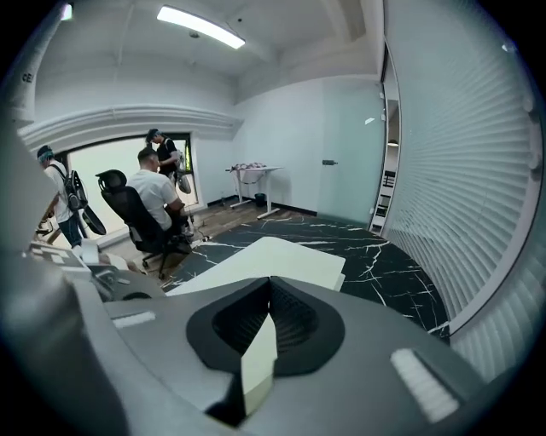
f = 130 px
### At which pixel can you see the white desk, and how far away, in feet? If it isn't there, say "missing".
[252, 169], 6.2 ft

